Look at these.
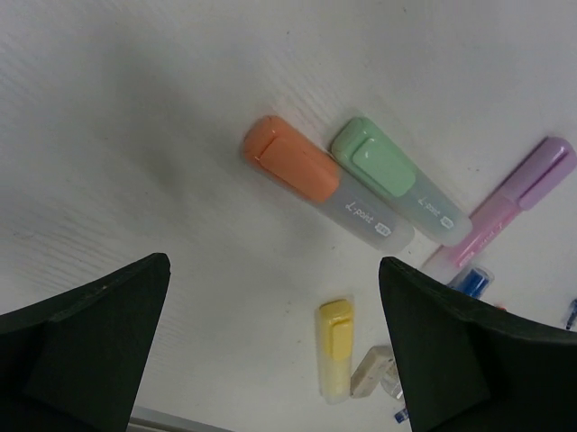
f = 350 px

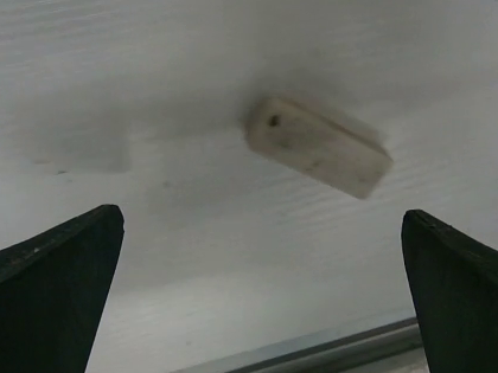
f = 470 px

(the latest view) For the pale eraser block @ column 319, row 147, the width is 0.9 in.
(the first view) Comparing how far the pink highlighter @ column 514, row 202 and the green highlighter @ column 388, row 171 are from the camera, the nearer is the green highlighter.
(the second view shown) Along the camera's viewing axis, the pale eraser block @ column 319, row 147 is 6.5 in out.
